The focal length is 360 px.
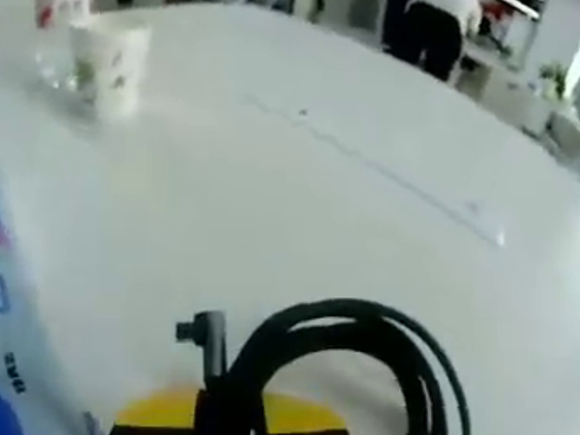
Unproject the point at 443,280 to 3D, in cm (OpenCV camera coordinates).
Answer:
(10.6, 4.1, 22.8)

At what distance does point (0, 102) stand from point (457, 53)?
6.786ft

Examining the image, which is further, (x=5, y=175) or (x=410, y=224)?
(x=410, y=224)

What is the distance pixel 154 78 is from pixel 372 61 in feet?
1.640

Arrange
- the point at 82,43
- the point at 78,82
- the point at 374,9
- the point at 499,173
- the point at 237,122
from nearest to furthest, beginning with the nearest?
the point at 82,43 → the point at 78,82 → the point at 237,122 → the point at 499,173 → the point at 374,9

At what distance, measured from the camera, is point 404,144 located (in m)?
0.380

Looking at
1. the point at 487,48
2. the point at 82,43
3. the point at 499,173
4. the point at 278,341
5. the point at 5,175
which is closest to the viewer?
the point at 278,341

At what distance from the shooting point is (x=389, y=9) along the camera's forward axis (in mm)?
1882

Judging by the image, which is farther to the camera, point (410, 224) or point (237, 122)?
point (237, 122)

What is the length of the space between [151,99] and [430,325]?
296 millimetres

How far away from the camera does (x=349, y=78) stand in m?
0.520

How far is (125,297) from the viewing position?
15.2 centimetres

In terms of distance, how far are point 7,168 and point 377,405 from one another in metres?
0.268

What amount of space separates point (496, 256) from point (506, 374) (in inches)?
4.65

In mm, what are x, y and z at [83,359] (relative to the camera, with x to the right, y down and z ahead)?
(-84, 59, 122)

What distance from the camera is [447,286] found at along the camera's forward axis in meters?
0.223

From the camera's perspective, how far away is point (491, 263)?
26.2cm

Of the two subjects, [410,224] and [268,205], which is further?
[410,224]

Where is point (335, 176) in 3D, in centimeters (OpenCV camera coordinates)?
(3.7, -3.2, 28.3)

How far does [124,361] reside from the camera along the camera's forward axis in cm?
12.8

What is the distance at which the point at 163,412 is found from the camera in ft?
0.271

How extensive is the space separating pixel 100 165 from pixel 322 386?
19.4cm

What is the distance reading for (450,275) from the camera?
23.4cm
